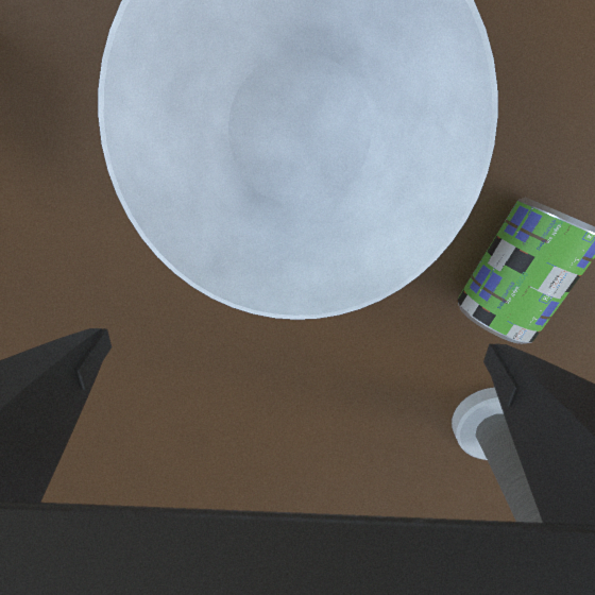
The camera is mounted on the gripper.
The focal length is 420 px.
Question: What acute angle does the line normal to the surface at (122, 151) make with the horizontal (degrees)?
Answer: 18 deg

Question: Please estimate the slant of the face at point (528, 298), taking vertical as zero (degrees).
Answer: 78 deg

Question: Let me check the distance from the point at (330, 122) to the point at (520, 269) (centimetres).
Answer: 19.7cm

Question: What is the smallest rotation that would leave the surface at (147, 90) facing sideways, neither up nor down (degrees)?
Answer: 27 deg

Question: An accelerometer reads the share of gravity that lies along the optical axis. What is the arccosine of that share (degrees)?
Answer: 24 deg

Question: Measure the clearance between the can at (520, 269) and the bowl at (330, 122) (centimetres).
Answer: 8.8cm

